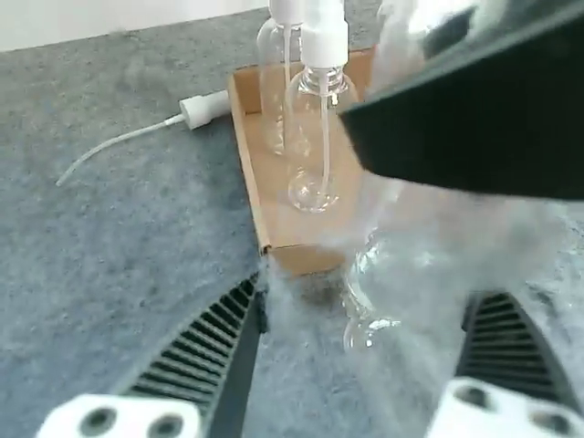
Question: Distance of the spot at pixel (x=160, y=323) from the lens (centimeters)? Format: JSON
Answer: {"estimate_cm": 23.9}

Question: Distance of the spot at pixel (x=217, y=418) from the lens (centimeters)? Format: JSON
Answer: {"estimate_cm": 8.1}

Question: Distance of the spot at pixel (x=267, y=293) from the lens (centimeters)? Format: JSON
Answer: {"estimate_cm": 12.6}

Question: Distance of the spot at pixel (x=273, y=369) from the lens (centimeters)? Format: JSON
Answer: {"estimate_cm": 22.5}

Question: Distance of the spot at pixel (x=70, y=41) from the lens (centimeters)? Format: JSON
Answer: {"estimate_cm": 39.5}

